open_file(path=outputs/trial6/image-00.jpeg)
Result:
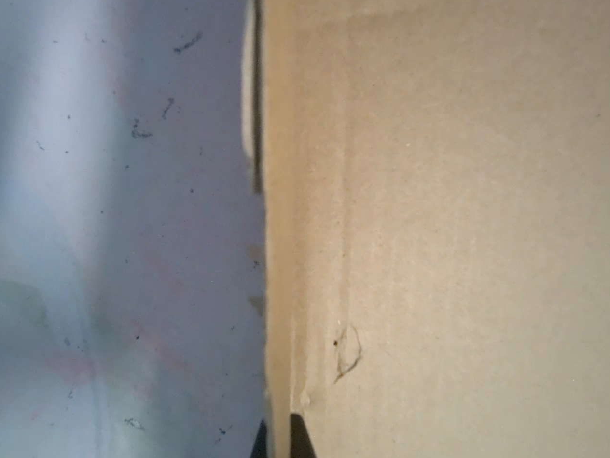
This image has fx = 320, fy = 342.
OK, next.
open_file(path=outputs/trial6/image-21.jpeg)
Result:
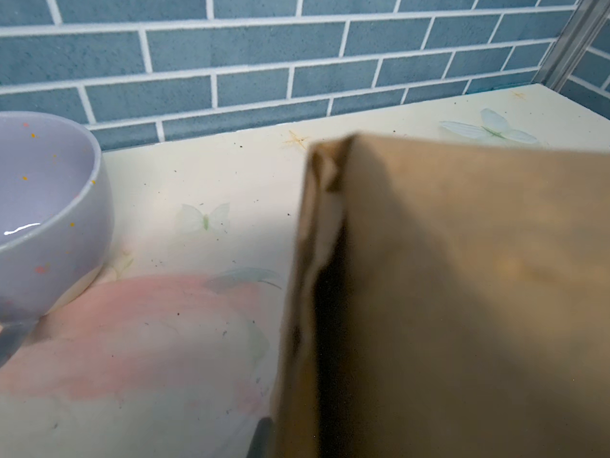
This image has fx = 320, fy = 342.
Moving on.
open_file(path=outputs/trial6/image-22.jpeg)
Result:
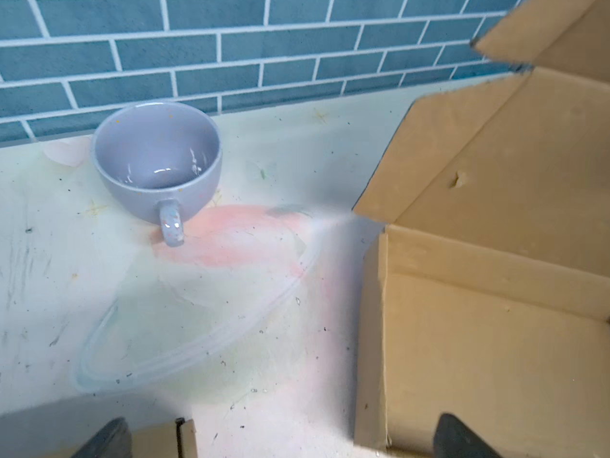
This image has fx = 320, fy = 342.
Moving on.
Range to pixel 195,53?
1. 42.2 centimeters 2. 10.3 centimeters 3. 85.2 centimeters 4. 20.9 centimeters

1

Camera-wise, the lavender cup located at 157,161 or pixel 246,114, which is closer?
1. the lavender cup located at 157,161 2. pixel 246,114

1

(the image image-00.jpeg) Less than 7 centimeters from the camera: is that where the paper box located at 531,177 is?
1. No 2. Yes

1

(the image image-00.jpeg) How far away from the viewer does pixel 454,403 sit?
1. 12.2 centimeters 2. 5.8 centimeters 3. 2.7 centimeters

1

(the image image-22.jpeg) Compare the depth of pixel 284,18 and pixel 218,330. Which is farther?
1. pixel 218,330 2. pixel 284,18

2

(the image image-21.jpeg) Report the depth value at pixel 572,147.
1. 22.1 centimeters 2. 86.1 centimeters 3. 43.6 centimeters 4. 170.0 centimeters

3

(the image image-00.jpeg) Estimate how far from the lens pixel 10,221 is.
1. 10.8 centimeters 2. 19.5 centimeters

1

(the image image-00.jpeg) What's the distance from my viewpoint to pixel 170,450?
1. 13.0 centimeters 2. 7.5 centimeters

1

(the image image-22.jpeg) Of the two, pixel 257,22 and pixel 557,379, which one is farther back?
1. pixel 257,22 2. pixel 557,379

1

